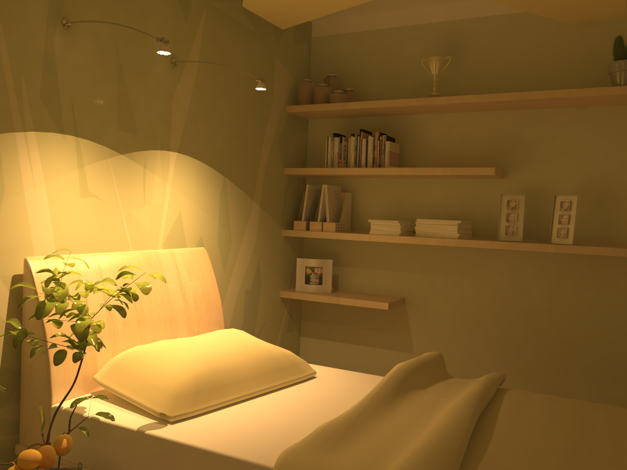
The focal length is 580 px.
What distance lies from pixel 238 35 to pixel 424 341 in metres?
2.15

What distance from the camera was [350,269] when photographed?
3.91 m

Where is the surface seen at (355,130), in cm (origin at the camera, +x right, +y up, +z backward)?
(28, 70, -387)

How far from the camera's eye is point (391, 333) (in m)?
3.78

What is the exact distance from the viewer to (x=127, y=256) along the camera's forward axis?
8.32ft

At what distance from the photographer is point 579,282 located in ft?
10.7

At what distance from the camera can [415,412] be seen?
201 cm

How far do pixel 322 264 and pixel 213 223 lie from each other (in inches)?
35.5

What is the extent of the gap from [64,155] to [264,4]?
1329mm

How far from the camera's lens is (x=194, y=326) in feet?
9.07

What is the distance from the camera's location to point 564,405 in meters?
2.15

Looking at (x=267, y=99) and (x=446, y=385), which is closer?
(x=446, y=385)

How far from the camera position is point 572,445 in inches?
69.2

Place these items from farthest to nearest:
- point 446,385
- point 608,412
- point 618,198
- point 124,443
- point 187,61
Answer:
point 618,198 > point 187,61 > point 446,385 > point 608,412 > point 124,443

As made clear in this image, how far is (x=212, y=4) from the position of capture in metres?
3.05

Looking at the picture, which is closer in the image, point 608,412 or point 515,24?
point 608,412

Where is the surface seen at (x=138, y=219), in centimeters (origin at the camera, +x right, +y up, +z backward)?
(-80, 7, -267)

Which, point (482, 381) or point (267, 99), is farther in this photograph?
point (267, 99)

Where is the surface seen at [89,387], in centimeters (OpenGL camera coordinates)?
(-84, -57, -221)

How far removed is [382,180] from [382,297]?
753mm

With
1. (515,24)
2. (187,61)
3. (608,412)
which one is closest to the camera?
(608,412)

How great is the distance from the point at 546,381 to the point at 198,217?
7.09ft

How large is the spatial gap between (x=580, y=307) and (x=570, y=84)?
4.08 feet
